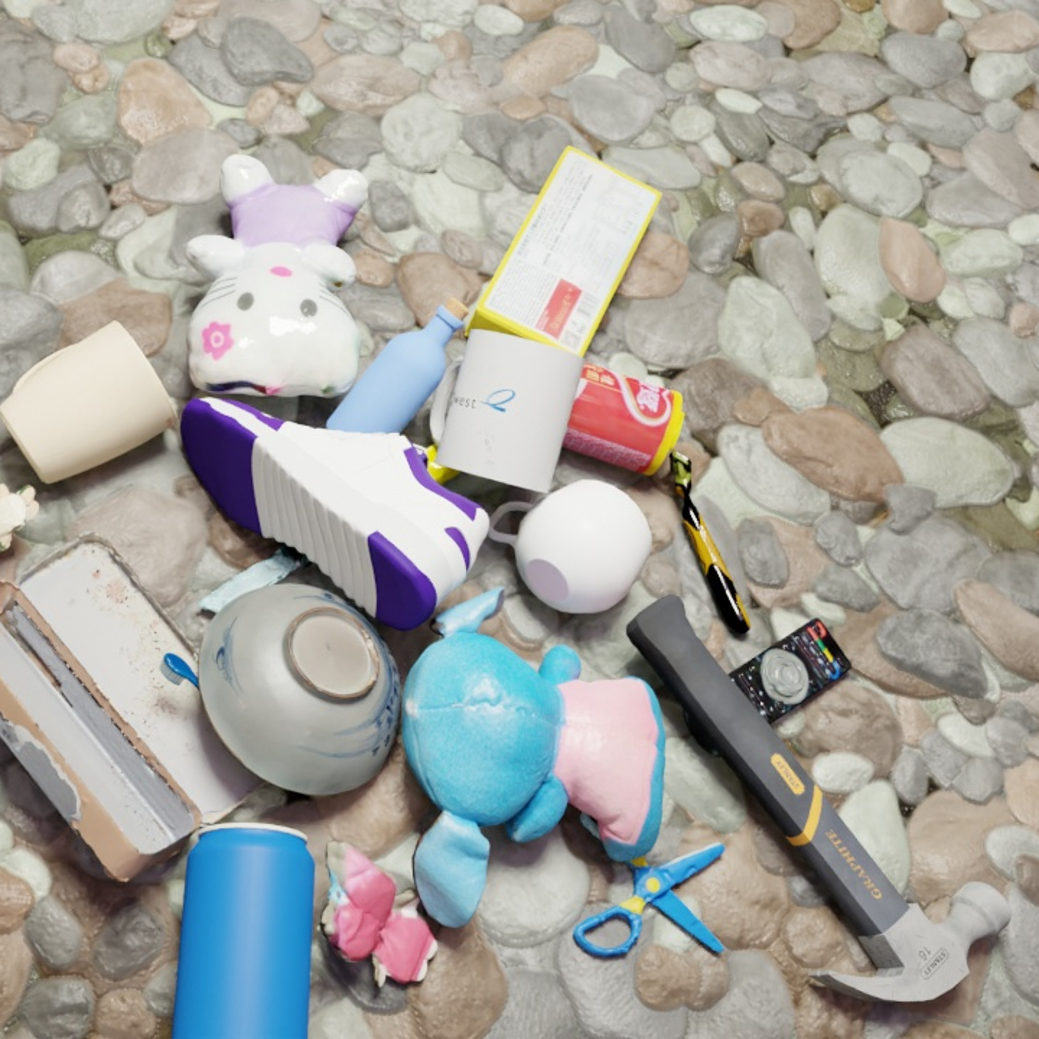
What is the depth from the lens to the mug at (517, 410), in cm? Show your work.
Edge pixels: (524, 337), (485, 479)
Physical size parallel to the image plane: about 10.5 cm
Size in the image = sqrt((524 - 485)^2 + (479 - 337)^2) = 147 px
Focal length: about 1320 px
Distance = focal length * physical size / size in the image = 1320 * 10.5 / 147 = 94.3 cm
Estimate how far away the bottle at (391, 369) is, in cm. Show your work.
Edge pixels: (457, 301), (355, 432)
Physical size parallel to the image plane: about 12.1 cm
Size in the image = sqrt((457 - 355)^2 + (432 - 301)^2) = 166 px
Distance = focal length * physical size / size in the image = 1320 * 12.1 / 166 = 96.2 cm
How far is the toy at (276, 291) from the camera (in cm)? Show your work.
Edge pixels: (248, 155), (248, 394)
Physical size parallel to the image plane: about 18.1 cm
Size in the image = 394 - 155 = 239 px
Distance = focal length * physical size / size in the image = 1320 * 18.1 / 239 = 100.0 cm
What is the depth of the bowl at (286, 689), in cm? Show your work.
Edge pixels: (301, 584), (301, 794)
Physical size parallel to the image plane: about 13.7 cm
Size in the image = 794 - 584 = 210 px
Distance = focal length * physical size / size in the image = 1320 * 13.7 / 210 = 86.1 cm
